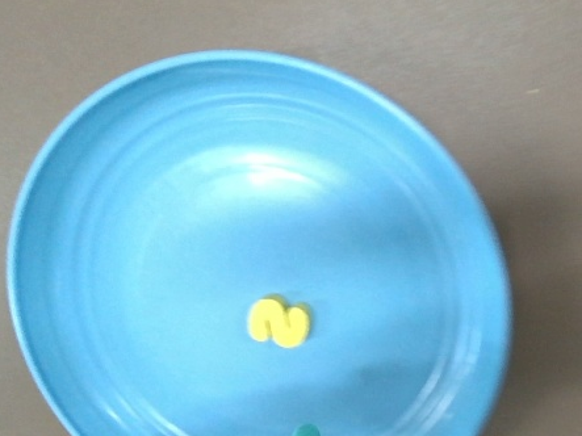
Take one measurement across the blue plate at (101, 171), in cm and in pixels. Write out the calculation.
True size: about 19.2 cm
Edge pixels: (9, 298), (503, 265)
Size in pixels = sqrt((503 - 9)^2 + (298 - 265)^2) = 495 px
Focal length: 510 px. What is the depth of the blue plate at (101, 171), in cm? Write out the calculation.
Distance from the camera = focal length * true size / size in pixels = 510 * 19.2 / 495 = 19.8 cm
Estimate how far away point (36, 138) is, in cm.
21.1
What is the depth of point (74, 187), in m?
0.198
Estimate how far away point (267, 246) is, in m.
0.206
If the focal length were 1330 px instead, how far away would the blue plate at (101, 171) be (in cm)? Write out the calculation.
Distance from the camera = focal length * true size / size in pixels = 1330 * 19.2 / 495 = 51.6 cm
